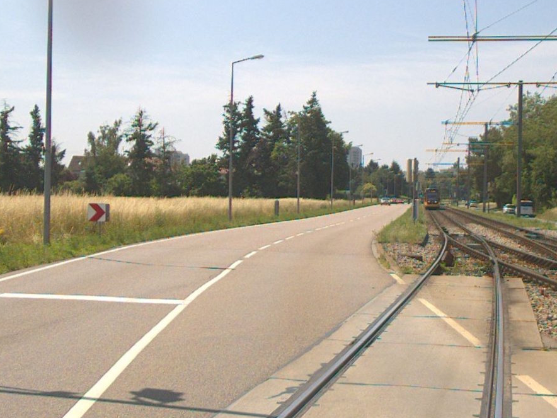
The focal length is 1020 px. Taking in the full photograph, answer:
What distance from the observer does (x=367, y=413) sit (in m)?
7.60

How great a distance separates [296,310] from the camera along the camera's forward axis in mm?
13845

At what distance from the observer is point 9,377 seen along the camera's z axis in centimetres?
862

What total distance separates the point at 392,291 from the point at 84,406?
10.0 metres

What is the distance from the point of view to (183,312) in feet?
43.7

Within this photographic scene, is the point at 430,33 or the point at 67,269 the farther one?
the point at 430,33

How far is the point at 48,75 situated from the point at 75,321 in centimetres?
1310

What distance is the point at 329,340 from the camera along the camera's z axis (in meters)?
11.1

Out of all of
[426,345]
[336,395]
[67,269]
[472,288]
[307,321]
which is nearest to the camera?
[336,395]

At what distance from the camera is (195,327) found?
39.1 ft

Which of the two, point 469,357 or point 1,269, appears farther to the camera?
point 1,269

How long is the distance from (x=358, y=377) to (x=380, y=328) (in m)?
3.39

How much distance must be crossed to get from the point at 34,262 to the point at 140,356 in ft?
38.4

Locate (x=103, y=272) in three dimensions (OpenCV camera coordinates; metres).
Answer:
(-3.31, 1.14, 19.19)

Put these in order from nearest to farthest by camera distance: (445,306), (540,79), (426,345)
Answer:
(426,345), (445,306), (540,79)

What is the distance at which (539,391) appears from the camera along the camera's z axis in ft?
27.5

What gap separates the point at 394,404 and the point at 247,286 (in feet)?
31.1

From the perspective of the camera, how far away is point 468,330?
1215cm

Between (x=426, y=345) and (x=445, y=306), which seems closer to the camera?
(x=426, y=345)

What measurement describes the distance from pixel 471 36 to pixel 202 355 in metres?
30.3

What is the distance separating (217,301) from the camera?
14730mm

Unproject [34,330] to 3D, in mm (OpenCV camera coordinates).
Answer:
(-2737, 1290, 11408)

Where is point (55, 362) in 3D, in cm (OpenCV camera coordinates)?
(-205, 135, 938)
